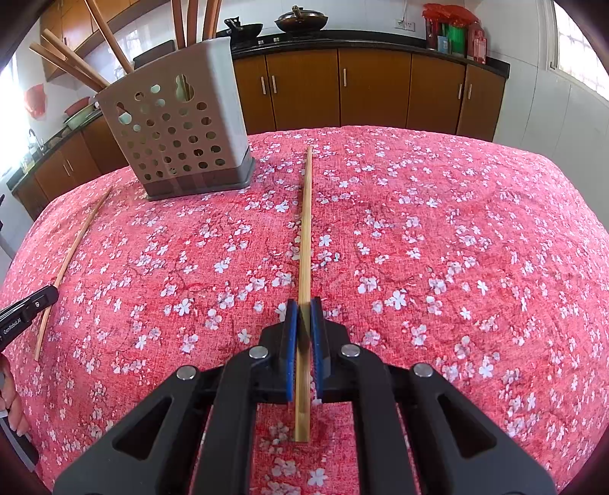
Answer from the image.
Question: Depth estimate for the surface at [281, 144], please.
Answer: ~26.8cm.

Question: how much further is the surface at [349, 255] than the surface at [234, 318] from the cam
Answer: ~2.4cm.

Question: Find the depth of the surface at [270, 76].
Answer: ~100.8cm.

Question: Tell me the distance between the surface at [413, 216] and the surface at [234, 318].
Answer: ~15.0cm.

Question: Any idea how far the surface at [349, 255] is from the surface at [410, 314]?
Answer: ~5.5cm.

Question: Guess how far the surface at [137, 125] is from the lens.
Answer: ~15.2cm.

